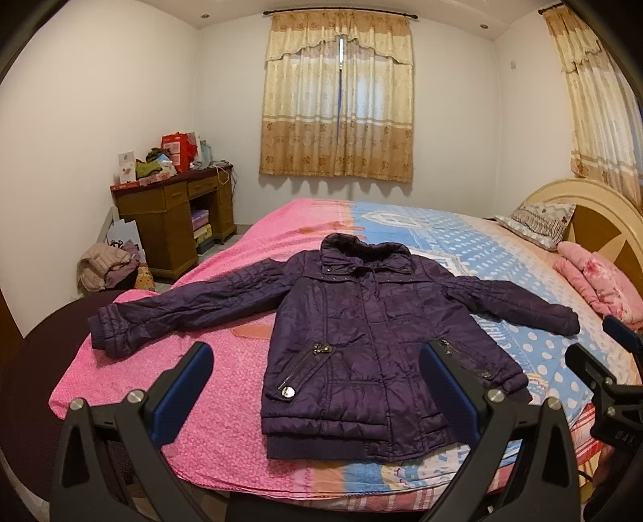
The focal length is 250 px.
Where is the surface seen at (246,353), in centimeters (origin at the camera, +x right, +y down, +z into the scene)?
(-11.3, 13.8, 39.8)

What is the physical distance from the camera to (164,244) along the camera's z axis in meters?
1.562

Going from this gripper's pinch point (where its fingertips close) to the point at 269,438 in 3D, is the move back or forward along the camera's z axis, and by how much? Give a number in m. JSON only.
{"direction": "forward", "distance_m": 0.133}

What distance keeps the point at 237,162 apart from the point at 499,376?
2.668 metres

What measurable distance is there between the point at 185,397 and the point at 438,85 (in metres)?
2.806

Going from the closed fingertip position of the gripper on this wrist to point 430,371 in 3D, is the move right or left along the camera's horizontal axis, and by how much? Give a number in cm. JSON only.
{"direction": "right", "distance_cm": 5.2}

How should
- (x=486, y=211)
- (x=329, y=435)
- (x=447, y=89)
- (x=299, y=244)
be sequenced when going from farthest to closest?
(x=486, y=211) > (x=447, y=89) > (x=299, y=244) > (x=329, y=435)

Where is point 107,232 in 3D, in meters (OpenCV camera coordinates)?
(-1.586, -0.319, 1.402)

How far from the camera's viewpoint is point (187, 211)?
5.590 ft

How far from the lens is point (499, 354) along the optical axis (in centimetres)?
34.5

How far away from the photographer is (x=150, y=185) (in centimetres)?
135.2

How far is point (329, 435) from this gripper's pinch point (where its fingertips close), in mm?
219

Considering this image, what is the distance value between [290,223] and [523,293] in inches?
35.85

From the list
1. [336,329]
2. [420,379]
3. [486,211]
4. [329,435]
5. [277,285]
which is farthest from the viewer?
[486,211]

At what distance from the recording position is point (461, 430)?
0.062m

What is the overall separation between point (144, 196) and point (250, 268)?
1458 mm

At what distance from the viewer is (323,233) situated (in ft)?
2.959

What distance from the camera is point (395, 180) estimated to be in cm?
215.0

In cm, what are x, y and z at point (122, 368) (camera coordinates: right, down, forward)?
(-33.9, 17.0, 32.1)

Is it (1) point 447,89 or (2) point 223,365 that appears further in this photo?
(1) point 447,89

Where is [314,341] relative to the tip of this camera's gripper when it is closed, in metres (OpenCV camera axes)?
(0.004, 0.079, 0.272)

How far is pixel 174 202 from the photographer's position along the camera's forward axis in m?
1.531

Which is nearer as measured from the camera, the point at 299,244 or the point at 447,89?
the point at 299,244

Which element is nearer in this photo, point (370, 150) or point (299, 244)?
point (299, 244)

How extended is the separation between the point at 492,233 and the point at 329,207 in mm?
973

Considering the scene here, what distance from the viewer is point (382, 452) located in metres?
0.259

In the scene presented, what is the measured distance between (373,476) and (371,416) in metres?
0.091
